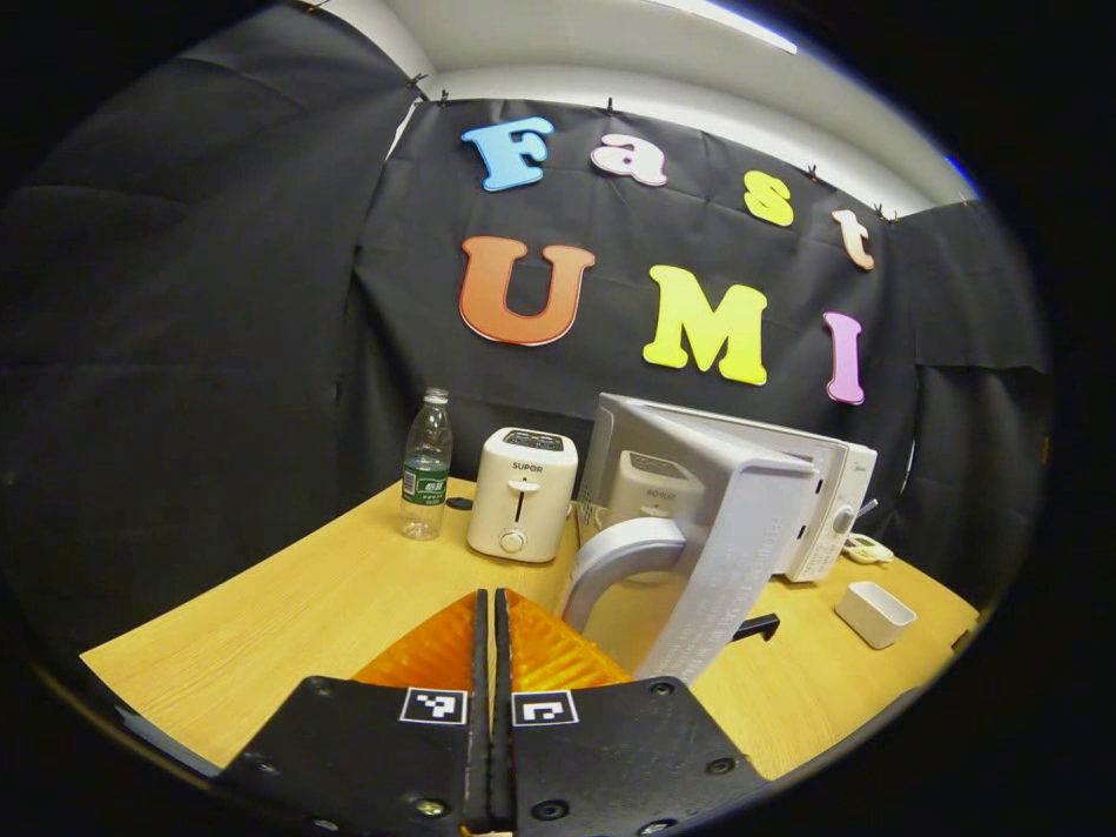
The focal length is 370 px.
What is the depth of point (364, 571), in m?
0.355
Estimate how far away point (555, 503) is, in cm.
42.5
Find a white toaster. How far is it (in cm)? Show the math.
Pixel: (526, 468)
Opposite edges: (477, 486), (568, 503)
Size in pixels = sqrt((568 - 477)**2 + (503 - 486)**2) = 93 px
Physical size ~ 10.9 cm
Depth = focal length * physical size / size in pixels = 370 * 10.9 / 93 = 43.4 cm
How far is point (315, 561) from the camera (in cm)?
34.9
